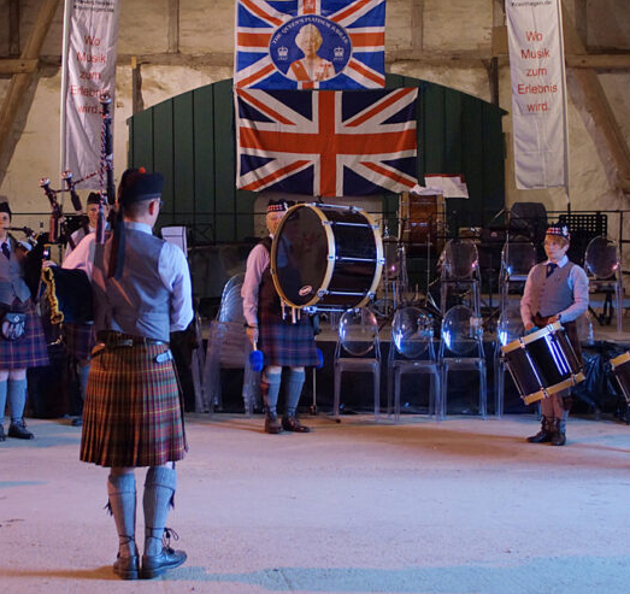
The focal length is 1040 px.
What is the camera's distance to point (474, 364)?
25.5 ft

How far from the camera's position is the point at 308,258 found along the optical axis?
18.1ft

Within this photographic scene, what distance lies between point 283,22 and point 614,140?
4469mm

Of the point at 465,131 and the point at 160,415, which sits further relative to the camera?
the point at 465,131

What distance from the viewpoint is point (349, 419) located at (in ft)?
24.8

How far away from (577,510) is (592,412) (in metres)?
3.13

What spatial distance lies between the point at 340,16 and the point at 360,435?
219 inches

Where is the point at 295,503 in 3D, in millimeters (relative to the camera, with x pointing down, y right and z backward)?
(970, -92, -4933)

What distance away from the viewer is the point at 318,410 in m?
7.94

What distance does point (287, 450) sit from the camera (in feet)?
20.8

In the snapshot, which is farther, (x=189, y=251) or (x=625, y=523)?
(x=189, y=251)

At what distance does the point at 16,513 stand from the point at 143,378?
4.32 feet

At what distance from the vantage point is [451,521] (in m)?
4.61

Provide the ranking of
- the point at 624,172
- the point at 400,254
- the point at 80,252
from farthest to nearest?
the point at 624,172 → the point at 400,254 → the point at 80,252

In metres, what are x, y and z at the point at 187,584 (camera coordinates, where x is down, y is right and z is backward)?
(1.01, -0.45, -3.67)

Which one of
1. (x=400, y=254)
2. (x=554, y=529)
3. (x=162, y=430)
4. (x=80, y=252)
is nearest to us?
(x=162, y=430)

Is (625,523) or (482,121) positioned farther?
(482,121)

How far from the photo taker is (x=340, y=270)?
5.40 m

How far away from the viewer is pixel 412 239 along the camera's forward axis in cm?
1105

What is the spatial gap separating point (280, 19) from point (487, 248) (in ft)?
10.6

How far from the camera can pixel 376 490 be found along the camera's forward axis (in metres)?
5.23

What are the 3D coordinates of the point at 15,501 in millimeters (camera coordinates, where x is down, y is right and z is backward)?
(964, -1412, -4879)

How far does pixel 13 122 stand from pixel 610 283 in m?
7.48
